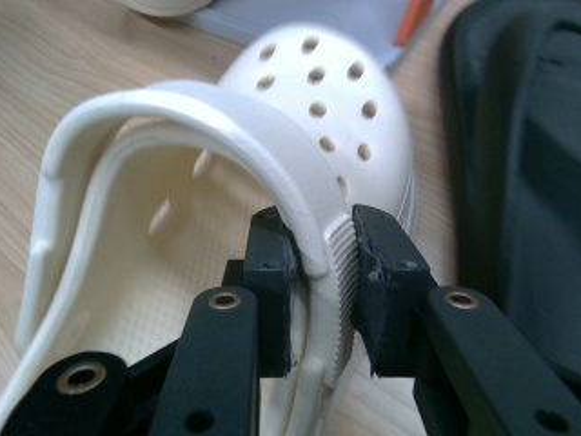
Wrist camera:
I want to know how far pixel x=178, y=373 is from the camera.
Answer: 5.4cm
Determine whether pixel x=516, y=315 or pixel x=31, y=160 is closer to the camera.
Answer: pixel x=516, y=315
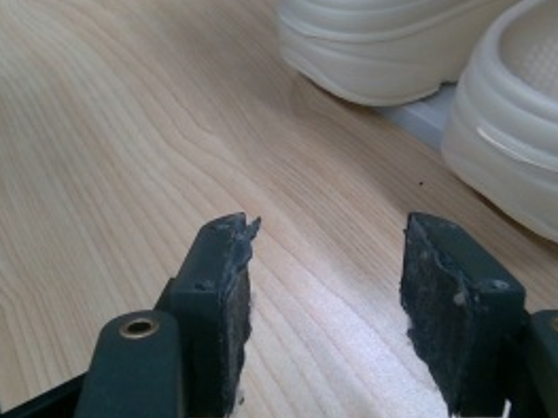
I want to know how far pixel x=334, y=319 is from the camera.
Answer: 16.7cm
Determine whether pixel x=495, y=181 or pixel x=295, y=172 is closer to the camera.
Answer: pixel x=495, y=181
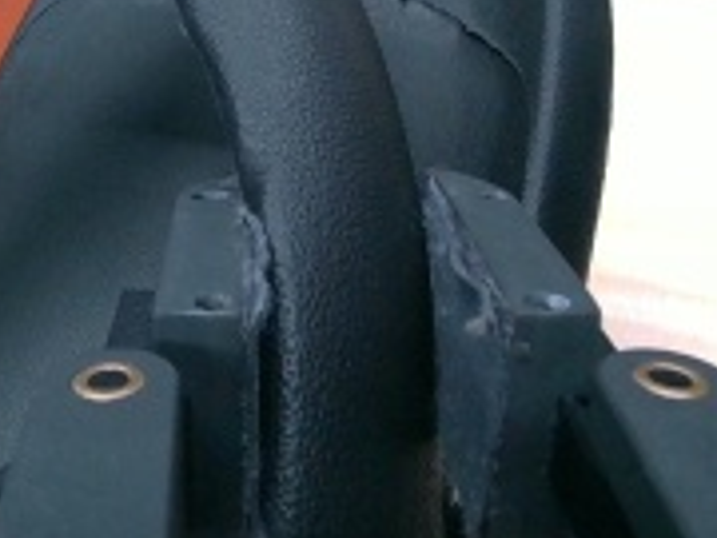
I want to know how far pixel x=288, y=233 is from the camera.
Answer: 8.6cm
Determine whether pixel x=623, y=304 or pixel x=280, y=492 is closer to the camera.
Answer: pixel x=280, y=492
